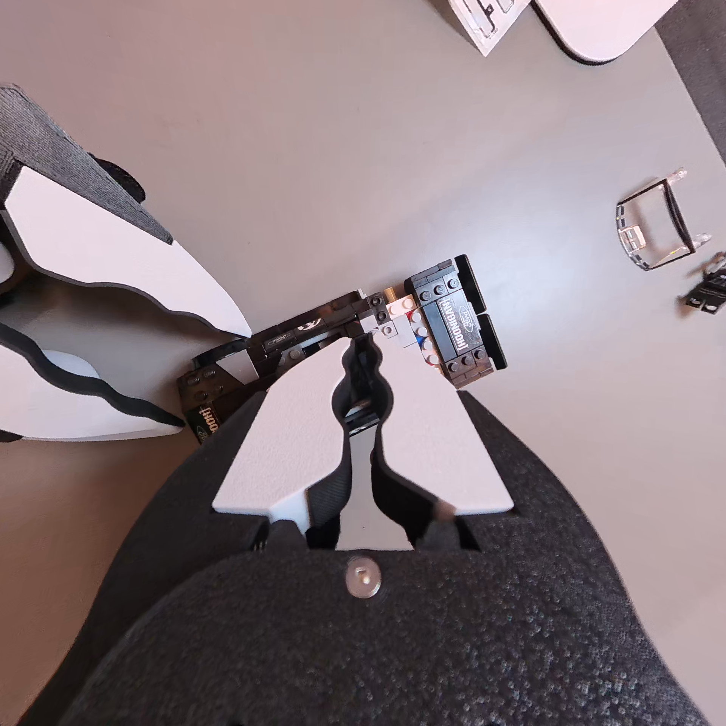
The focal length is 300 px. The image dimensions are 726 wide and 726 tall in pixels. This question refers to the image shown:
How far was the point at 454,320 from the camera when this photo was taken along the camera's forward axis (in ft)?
0.528

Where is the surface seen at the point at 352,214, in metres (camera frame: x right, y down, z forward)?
(-0.006, -0.085, 0.173)

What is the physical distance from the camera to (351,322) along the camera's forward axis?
0.155 m

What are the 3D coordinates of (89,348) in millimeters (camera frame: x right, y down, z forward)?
(-148, -8, 164)

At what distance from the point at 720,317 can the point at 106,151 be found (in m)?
0.386

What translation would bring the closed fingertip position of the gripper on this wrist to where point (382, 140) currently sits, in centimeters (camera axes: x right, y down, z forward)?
(1.1, -11.7, 2.7)

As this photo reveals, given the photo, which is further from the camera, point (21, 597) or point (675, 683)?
point (21, 597)

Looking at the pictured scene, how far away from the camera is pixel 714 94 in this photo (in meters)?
0.190

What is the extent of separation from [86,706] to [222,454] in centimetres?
4.3

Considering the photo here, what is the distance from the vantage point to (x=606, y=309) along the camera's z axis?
0.649 feet

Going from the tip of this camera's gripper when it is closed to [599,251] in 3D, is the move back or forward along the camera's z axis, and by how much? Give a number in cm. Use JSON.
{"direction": "forward", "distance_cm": 4.9}

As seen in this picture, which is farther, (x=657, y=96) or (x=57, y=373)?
(x=657, y=96)

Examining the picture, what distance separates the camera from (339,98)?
16.6 centimetres

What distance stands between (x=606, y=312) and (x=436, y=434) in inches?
7.43

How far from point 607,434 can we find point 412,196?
0.665 feet

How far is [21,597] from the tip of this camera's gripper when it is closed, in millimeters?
242

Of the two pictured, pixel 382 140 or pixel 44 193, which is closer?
pixel 44 193

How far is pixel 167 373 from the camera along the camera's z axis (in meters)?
0.171

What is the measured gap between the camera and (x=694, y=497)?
0.727 ft

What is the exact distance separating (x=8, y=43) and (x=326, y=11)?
15.5 cm

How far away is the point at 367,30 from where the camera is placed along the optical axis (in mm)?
164

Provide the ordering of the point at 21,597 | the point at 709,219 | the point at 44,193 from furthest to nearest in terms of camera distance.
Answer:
1. the point at 709,219
2. the point at 21,597
3. the point at 44,193

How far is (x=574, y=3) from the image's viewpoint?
171 millimetres

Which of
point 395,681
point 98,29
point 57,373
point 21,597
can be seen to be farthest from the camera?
point 21,597

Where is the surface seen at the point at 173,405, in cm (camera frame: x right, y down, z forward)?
(-10.8, 2.4, 17.3)

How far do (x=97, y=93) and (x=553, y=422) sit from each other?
31.6 cm

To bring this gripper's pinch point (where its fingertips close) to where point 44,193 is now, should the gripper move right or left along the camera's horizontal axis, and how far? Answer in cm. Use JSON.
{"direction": "left", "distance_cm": 9.6}
